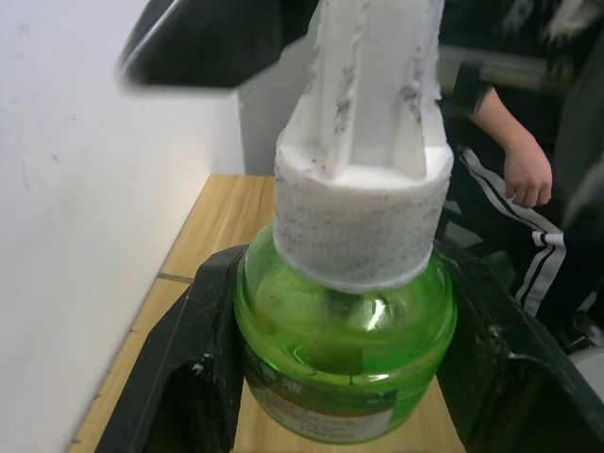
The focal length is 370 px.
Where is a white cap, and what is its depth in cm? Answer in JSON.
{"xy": [363, 164], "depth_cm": 5.3}
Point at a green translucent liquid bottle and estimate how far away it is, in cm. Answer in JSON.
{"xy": [341, 365], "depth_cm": 5.9}
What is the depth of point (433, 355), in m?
0.06
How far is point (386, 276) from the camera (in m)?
0.06
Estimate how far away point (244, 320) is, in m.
0.06
